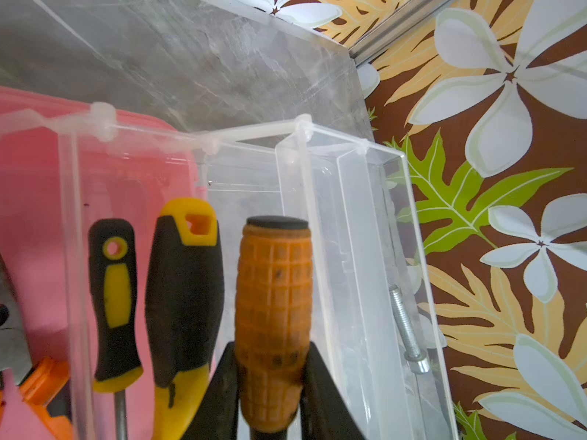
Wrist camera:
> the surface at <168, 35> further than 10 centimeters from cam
yes
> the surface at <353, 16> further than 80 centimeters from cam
no
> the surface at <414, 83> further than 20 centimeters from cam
yes
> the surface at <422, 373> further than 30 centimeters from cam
no
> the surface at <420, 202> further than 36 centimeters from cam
yes
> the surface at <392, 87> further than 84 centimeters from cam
no
